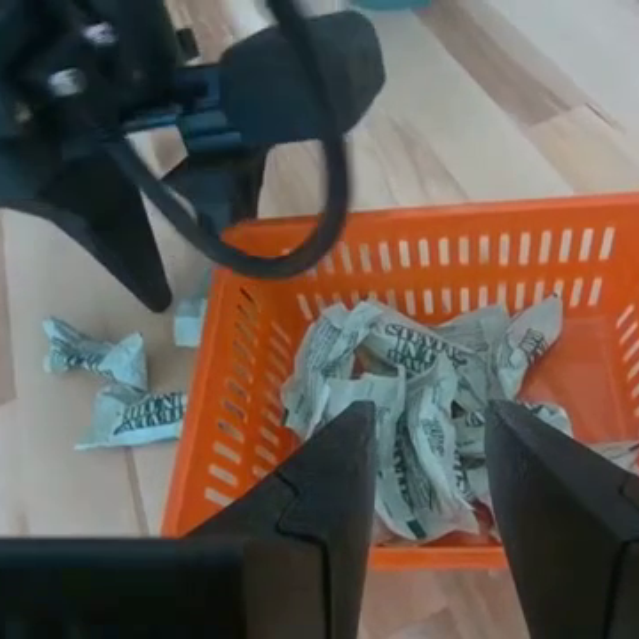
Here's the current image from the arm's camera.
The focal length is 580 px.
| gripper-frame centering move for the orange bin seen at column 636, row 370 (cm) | right by 8.0; down by 3.0 |
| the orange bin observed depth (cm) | 20.2 |
